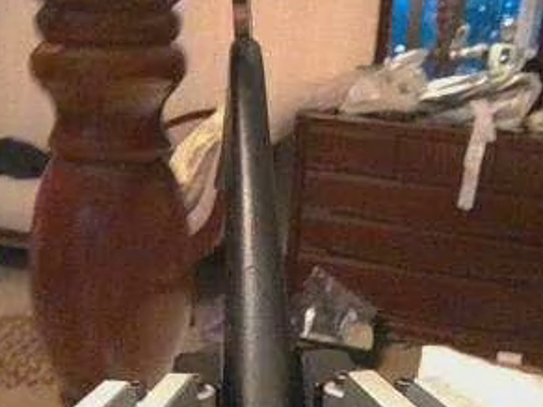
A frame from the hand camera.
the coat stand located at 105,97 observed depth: 330 millimeters
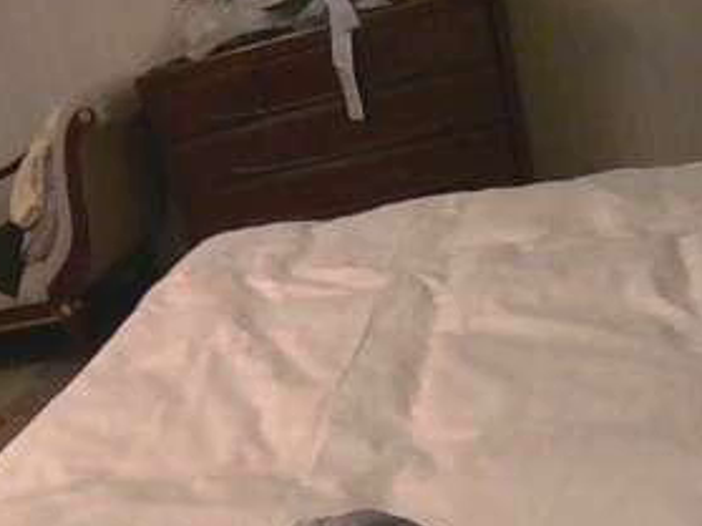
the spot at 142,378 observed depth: 1223 millimeters
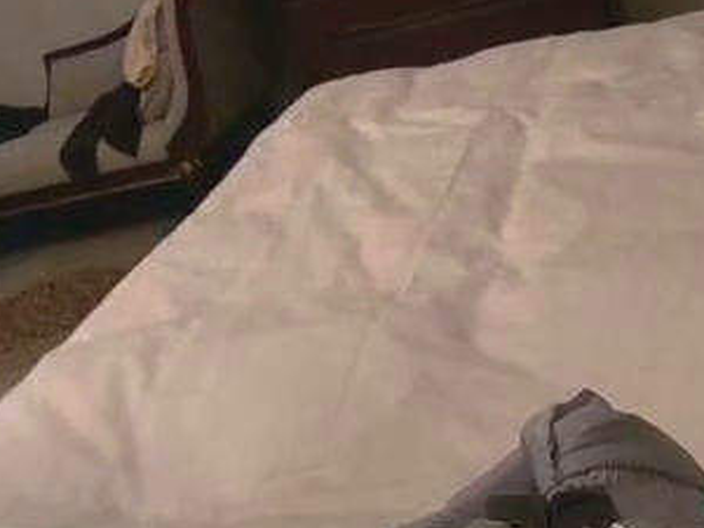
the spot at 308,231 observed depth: 1112 millimeters
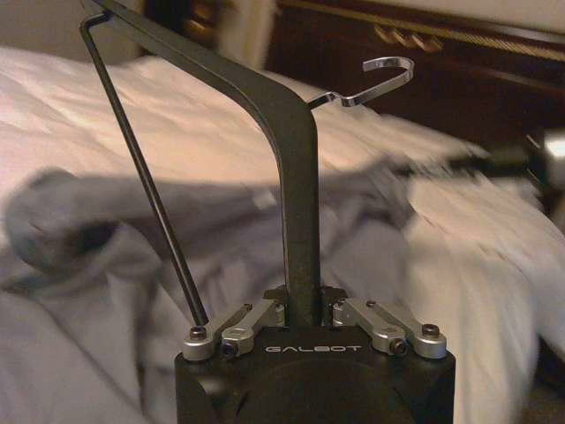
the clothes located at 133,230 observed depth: 364 millimeters
